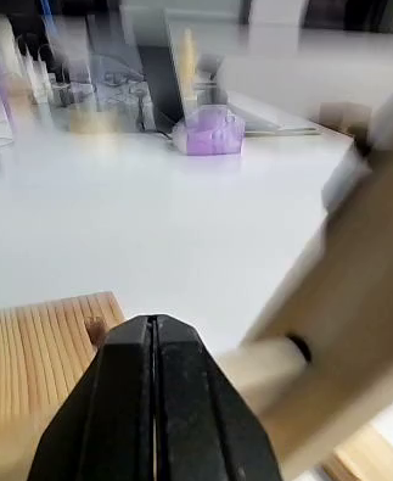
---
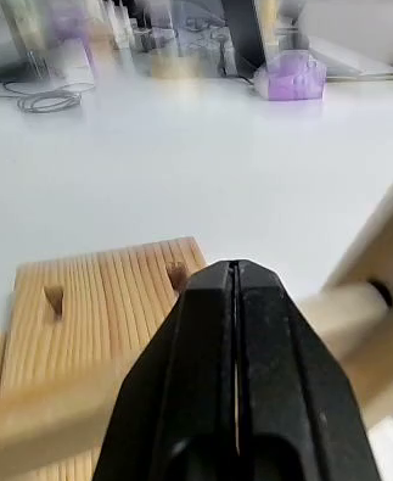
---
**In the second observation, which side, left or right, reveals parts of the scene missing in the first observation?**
Left

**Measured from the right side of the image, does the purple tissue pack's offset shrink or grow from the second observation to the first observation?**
Grow

